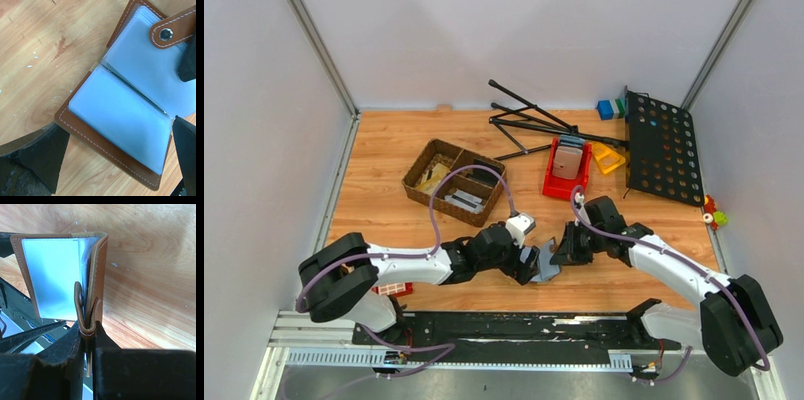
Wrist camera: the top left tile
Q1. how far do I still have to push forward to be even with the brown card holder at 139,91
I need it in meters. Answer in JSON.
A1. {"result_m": 0.030}

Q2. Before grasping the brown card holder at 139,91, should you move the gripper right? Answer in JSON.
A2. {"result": true}

